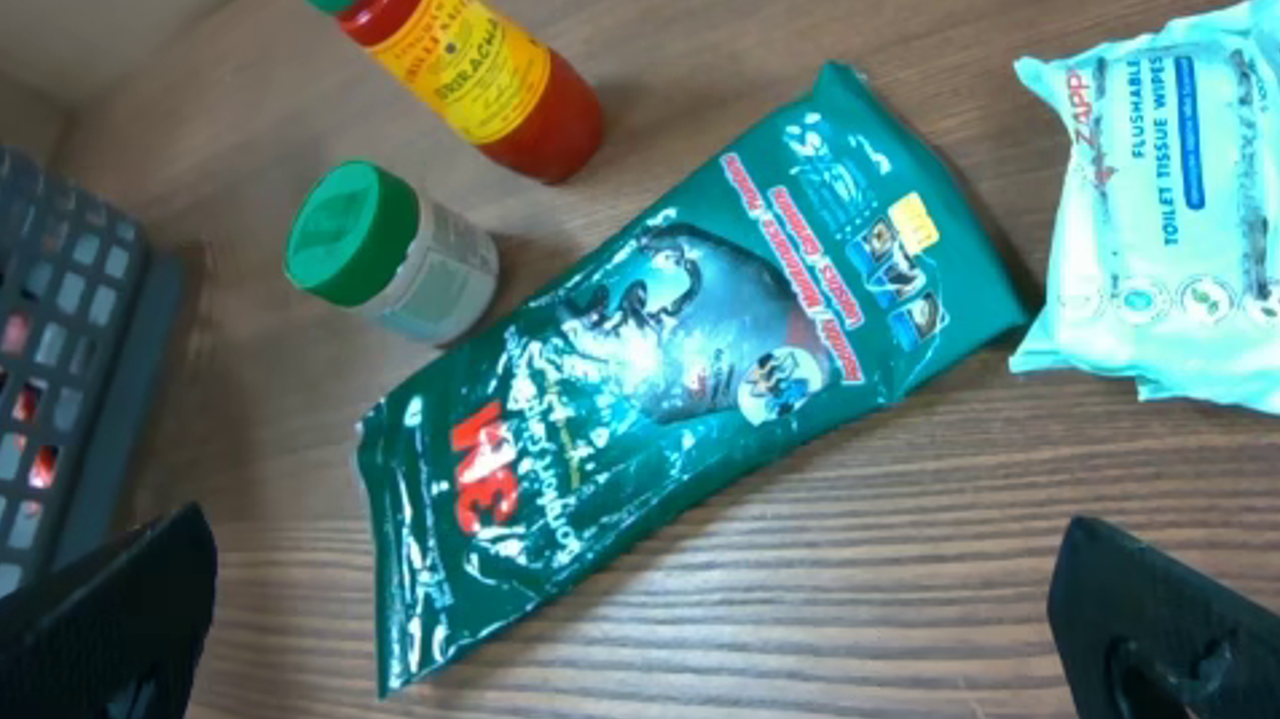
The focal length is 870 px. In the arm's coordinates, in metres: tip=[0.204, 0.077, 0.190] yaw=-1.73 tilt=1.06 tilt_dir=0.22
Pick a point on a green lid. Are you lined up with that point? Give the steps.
Green lid: at (358, 218)
Going straight down, the gripper lands at: (1032, 664)
Error right in the image: about -0.227 m
Error up in the image: about 0.179 m
Image right, in the arm's axes = (cos(yaw), sin(yaw)) = (cos(-1.73), sin(-1.73)) = (-0.159, -0.987)
Image up, in the arm's axes = (-sin(yaw), cos(yaw)) = (0.987, -0.159)
Move = error right * image right + error up * image up = -0.227 * (-0.159, -0.987) + 0.179 * (0.987, -0.159) = (0.213, 0.196) m
New position = tip + move = (0.204, 0.077) + (0.213, 0.196) = (0.417, 0.273) m
Distance to move = sqrt(0.213^2 + 0.196^2) = 0.289 m
Lined up (within 0.02 m)? 0.289 >= 0.02, so no
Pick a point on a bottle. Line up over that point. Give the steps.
Bottle: at (508, 92)
Going straight down, the gripper lands at: (1032, 664)
Error right in the image: about -0.162 m
Error up in the image: about 0.232 m
Image right, in the arm's axes = (cos(yaw), sin(yaw)) = (cos(-1.73), sin(-1.73)) = (-0.159, -0.987)
Image up, in the arm's axes = (-sin(yaw), cos(yaw)) = (0.987, -0.159)
Move = error right * image right + error up * image up = -0.162 * (-0.159, -0.987) + 0.232 * (0.987, -0.159) = (0.255, 0.123) m
New position = tip + move = (0.204, 0.077) + (0.255, 0.123) = (0.459, 0.200) m
Distance to move = sqrt(0.255^2 + 0.123^2) = 0.283 m
Already lined up (within 0.02 m)? 0.283 >= 0.02, so no
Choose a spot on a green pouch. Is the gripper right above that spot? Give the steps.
Green pouch: at (798, 285)
Going straight down, the gripper lands at: (1032, 664)
Error right in the image: about -0.053 m
Error up in the image: about 0.127 m
Image right, in the arm's axes = (cos(yaw), sin(yaw)) = (cos(-1.73), sin(-1.73)) = (-0.159, -0.987)
Image up, in the arm's axes = (-sin(yaw), cos(yaw)) = (0.987, -0.159)
Move = error right * image right + error up * image up = -0.053 * (-0.159, -0.987) + 0.127 * (0.987, -0.159) = (0.134, 0.032) m
New position = tip + move = (0.204, 0.077) + (0.134, 0.032) = (0.338, 0.109) m
Distance to move = sqrt(0.134^2 + 0.032^2) = 0.138 m
Lined up (within 0.02 m)? 0.138 >= 0.02, so no
